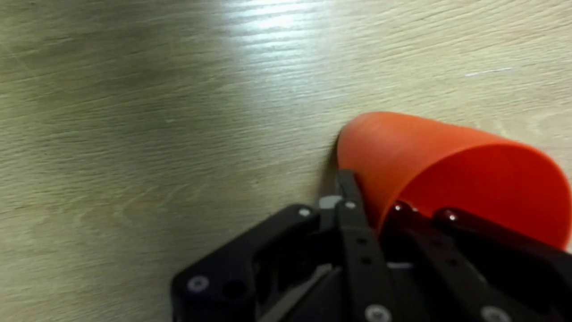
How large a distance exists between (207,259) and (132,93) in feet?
0.563

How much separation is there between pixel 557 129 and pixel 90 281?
0.396 meters

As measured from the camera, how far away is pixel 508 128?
27.6cm

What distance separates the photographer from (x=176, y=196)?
0.240m

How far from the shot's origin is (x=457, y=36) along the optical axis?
260 millimetres

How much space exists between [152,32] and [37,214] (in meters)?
0.148

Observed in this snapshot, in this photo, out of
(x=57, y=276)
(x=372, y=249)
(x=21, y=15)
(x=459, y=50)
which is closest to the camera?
(x=372, y=249)

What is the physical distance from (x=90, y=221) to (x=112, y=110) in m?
0.080

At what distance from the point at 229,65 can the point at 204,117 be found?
0.041 metres

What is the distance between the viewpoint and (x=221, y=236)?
0.816 feet

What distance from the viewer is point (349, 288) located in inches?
3.12

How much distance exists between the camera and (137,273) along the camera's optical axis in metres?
0.242

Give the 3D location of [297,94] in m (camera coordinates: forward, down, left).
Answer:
(0.246, -0.051, -0.007)

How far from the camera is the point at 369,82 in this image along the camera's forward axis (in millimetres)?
253

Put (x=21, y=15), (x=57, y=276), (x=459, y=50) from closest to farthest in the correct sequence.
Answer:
1. (x=21, y=15)
2. (x=57, y=276)
3. (x=459, y=50)

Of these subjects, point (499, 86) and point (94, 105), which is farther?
point (499, 86)

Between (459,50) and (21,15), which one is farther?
(459,50)

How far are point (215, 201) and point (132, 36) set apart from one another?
0.420ft

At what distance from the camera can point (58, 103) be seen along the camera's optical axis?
0.725ft

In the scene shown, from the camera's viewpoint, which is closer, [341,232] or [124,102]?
[341,232]

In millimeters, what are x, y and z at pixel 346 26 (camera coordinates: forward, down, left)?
(246, -102, -44)

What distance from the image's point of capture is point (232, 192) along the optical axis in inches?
9.70

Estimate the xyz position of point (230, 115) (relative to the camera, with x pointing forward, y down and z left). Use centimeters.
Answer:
(24.0, -3.4, 4.2)
